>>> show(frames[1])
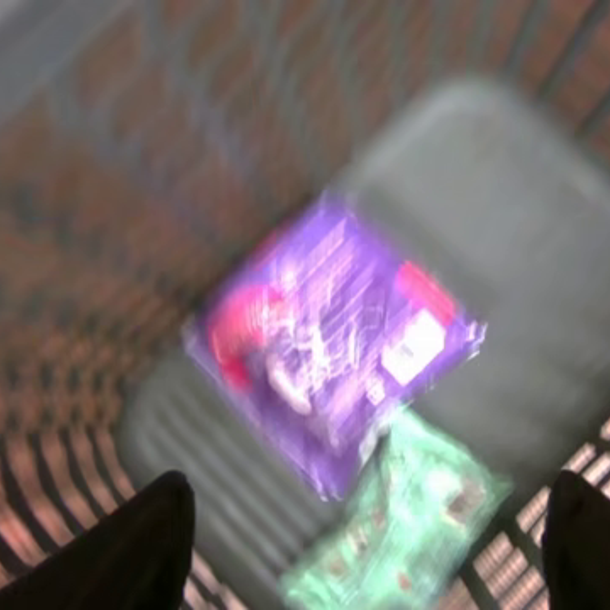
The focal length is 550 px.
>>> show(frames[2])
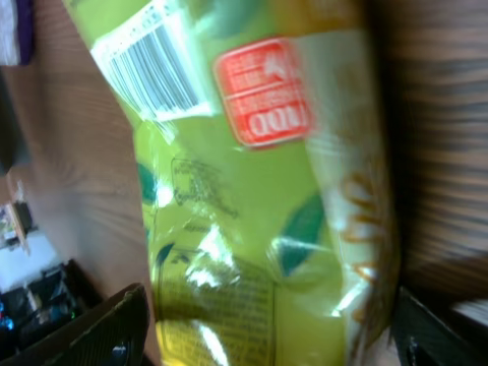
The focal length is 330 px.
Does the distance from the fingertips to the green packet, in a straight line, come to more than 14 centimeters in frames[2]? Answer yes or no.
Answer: No.
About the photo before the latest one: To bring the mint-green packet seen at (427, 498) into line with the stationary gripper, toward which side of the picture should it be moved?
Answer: Left.
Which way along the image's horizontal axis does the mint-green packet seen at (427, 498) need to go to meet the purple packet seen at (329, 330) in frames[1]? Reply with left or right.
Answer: Left.
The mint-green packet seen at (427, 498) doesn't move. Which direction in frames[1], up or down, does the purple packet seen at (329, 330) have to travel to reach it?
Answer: Down.
